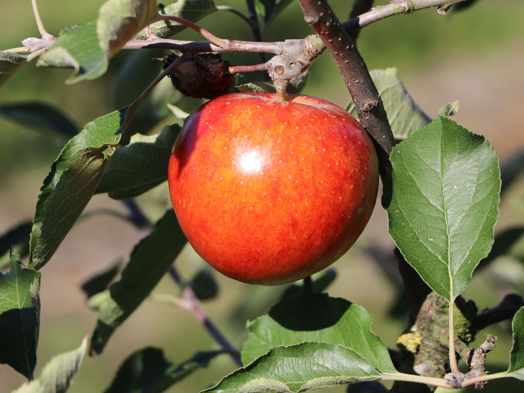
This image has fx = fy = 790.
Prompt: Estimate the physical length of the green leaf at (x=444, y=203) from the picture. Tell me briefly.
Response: Probably 6.7cm.

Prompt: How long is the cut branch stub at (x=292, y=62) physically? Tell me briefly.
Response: It comes to about 2.3cm.

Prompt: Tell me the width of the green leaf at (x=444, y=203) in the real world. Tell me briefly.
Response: Looks like 4.2cm.

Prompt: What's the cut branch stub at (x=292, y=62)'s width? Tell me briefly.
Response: roughly 1.1cm

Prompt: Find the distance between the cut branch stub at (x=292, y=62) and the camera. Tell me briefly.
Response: It's roughly 28.0cm from the lens.

